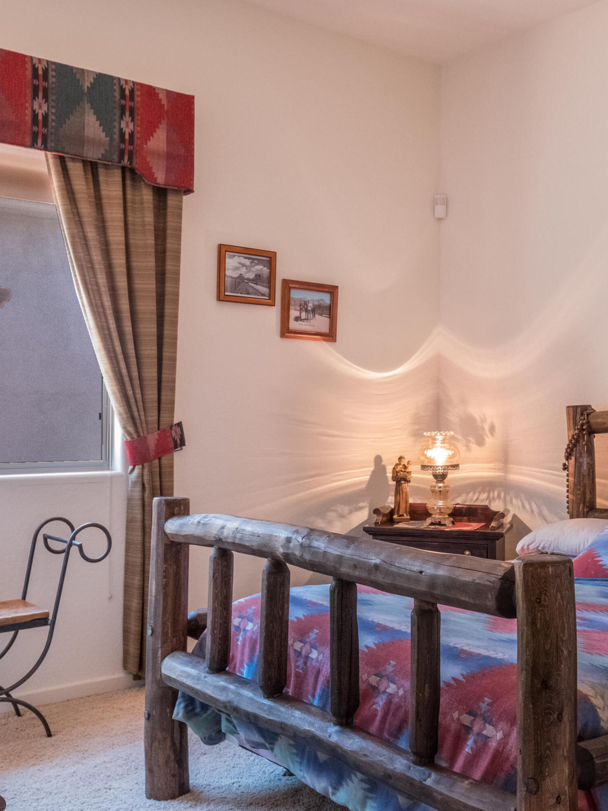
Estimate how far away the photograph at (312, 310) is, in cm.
438.6
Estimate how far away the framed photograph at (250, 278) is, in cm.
417.2
